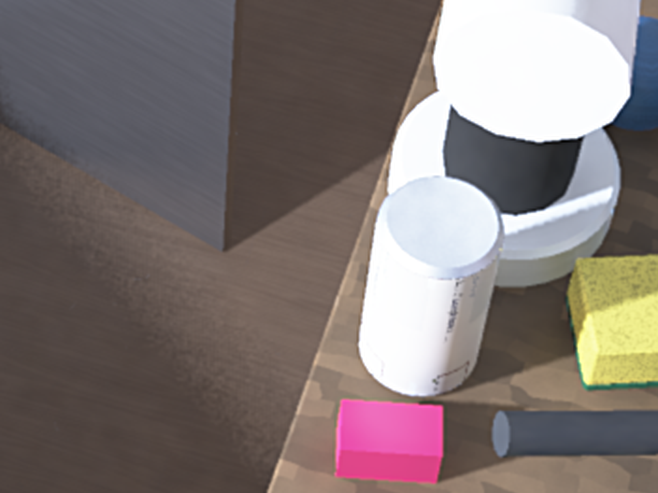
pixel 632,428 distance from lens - 104.8 cm
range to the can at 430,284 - 111.6 cm
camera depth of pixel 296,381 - 202.3 cm
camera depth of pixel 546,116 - 114.1 cm
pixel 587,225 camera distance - 124.1 cm
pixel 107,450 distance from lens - 196.7 cm
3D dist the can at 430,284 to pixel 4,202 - 107.0 cm
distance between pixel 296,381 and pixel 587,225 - 81.4 cm
